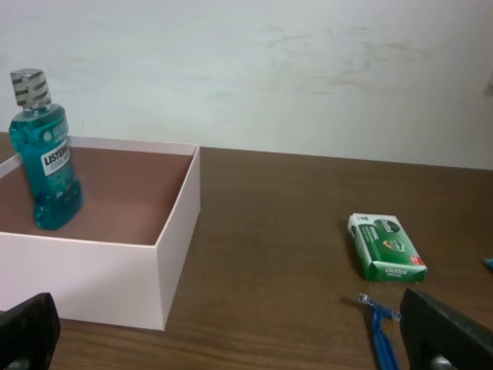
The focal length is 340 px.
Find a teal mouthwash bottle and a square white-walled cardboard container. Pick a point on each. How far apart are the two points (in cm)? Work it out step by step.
Teal mouthwash bottle: at (39, 125), depth ~ 34.0 cm
Square white-walled cardboard container: at (111, 281), depth ~ 25.9 cm
Offset across the image ~ 16.7 cm
Depth offset = 34.0 - 25.9 = 8.1 cm
Distance = sqrt(offset across the image**2 + depth offset**2) = sqrt(16.7**2 + 8.1**2) = 18.6 cm
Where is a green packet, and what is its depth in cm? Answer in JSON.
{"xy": [389, 256], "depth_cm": 34.0}
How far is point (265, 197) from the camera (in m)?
0.486
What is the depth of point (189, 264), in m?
0.359
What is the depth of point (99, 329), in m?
0.287
